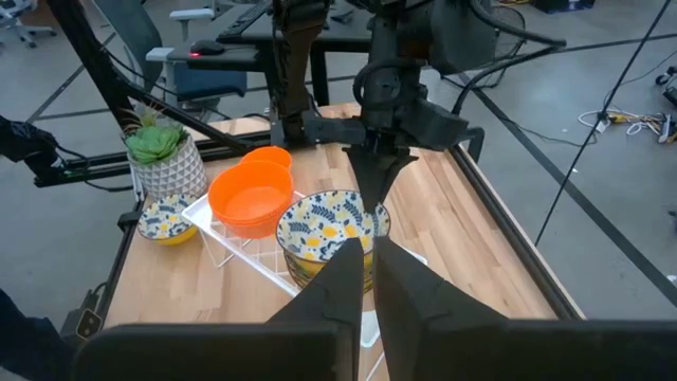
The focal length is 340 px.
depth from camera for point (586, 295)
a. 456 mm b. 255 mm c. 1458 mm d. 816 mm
c.
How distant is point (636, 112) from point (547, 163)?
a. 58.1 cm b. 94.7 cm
b.
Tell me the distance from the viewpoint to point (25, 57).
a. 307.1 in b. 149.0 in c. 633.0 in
b.
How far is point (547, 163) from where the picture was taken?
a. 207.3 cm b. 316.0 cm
a.
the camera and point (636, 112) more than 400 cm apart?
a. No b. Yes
a.
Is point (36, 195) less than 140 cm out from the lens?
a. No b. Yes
a.
